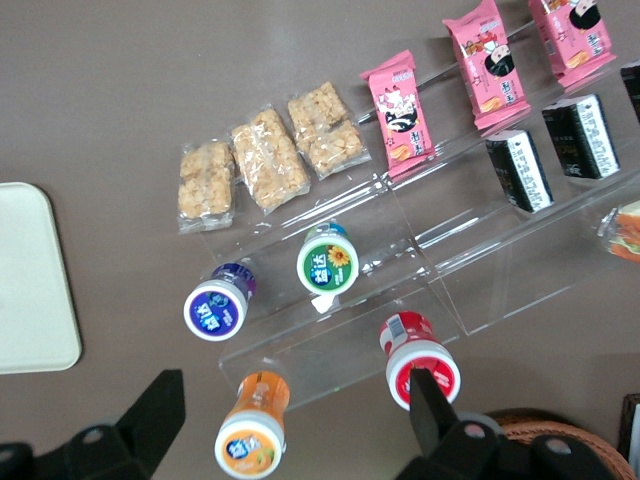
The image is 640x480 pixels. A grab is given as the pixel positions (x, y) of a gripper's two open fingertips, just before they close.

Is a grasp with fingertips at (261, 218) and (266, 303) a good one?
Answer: No

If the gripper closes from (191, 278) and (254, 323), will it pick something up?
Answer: Yes

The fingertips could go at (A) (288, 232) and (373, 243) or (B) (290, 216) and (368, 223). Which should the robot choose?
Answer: A

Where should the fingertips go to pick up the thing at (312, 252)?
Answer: [[289, 256], [367, 259]]

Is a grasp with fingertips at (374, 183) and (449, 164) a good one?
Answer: No

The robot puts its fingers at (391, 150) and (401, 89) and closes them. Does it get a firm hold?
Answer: No

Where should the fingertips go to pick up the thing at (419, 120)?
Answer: [[368, 129], [425, 111]]

